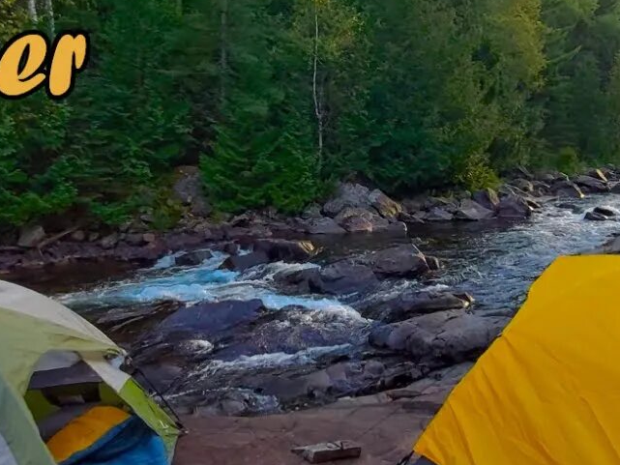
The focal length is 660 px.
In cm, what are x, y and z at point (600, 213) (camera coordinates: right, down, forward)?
(963, -64, 2113)

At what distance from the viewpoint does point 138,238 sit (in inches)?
754

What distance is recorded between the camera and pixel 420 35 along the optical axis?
2416 centimetres

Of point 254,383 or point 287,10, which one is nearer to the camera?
point 254,383

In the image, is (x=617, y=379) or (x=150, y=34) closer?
(x=617, y=379)

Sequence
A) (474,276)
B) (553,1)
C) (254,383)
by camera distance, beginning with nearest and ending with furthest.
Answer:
(254,383)
(474,276)
(553,1)

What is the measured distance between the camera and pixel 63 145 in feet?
66.4

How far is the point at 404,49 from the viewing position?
79.3 ft

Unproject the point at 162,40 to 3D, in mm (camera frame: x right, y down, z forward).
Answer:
(-4800, -6324, 21893)

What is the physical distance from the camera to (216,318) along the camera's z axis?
37.8 ft

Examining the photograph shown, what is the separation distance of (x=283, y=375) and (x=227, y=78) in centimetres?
1554

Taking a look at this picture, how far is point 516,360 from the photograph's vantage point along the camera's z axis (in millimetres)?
4362

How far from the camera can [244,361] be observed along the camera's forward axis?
9847 millimetres

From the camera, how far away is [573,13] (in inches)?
1582

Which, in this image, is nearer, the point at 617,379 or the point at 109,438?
the point at 617,379

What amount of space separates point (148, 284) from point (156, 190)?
22.4 feet

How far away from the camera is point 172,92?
2278cm

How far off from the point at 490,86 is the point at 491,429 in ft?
84.1

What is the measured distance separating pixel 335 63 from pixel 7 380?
20.4 meters

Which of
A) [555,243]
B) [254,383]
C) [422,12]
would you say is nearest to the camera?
[254,383]

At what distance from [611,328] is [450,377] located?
459 centimetres

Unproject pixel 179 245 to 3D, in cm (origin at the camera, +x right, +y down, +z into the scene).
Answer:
(-360, 33, 1880)

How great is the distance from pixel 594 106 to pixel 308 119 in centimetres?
2063
